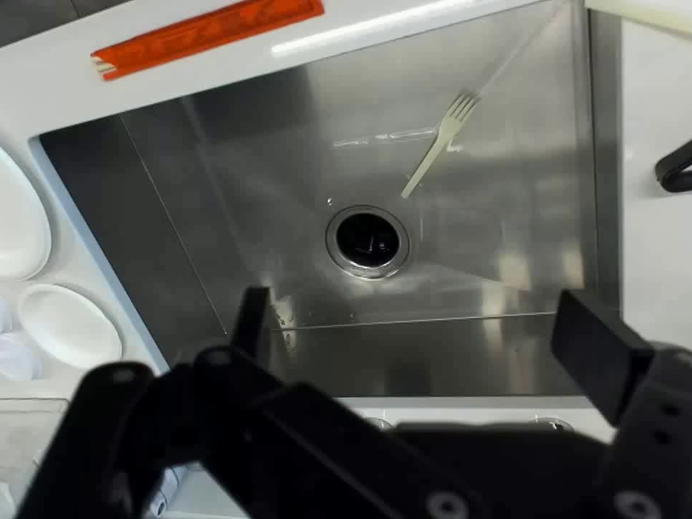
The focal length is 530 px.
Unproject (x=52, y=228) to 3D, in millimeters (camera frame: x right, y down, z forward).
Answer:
(-355, -37, 618)

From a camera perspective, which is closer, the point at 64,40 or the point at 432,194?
the point at 64,40

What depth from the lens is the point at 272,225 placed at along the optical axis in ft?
2.56

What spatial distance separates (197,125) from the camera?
27.72 inches

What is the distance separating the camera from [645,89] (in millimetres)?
395

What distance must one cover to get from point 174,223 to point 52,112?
0.30 metres

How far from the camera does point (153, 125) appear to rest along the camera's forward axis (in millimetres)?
708

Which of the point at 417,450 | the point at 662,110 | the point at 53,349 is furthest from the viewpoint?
the point at 53,349

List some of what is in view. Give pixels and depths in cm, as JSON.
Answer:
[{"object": "cream fork", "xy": [438, 144], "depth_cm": 64.2}]

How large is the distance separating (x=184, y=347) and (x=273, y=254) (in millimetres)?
202

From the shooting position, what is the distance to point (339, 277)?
80.6 centimetres

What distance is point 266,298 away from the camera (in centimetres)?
14.4

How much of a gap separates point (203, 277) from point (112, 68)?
44.2 cm

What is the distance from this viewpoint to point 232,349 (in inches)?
4.61

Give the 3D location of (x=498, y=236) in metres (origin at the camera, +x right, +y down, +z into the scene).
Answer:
(0.194, -0.030, 0.691)

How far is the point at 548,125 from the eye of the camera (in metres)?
0.59

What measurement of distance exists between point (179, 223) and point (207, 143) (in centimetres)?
15.3

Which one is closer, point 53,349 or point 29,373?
point 53,349
